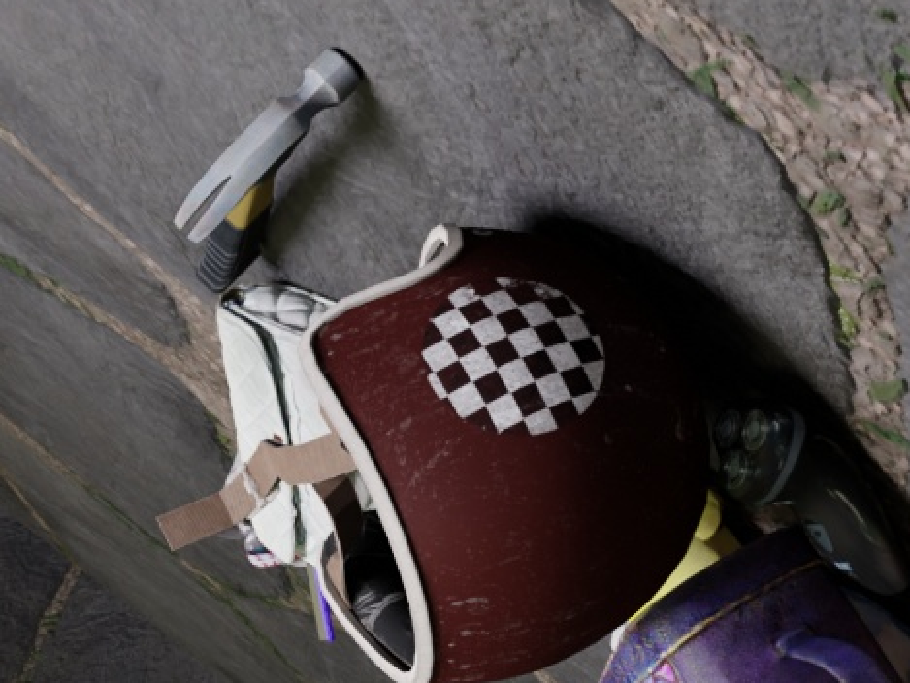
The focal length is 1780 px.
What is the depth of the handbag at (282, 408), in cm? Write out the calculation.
Endpoints: (275, 282), (275, 567)
Real size ≈ 20.2 cm
Size in the image = 567 - 282 = 285 px
Distance from the camera = focal length · real size / size in the image = 1780 · 20.2 / 285 = 126.2 cm
